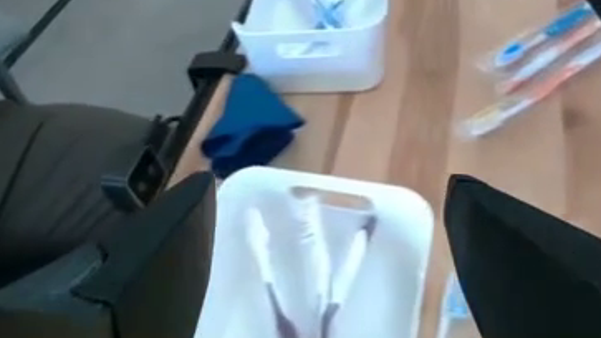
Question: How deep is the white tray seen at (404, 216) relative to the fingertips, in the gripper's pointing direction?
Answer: Projected onto the approach axis, the distance from the fingertips to the white tray seen at (404, 216) comes to 193mm.

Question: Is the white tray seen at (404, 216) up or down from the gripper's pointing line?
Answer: In the tool frame, the vertical direction toward the white tray seen at (404, 216) is down.

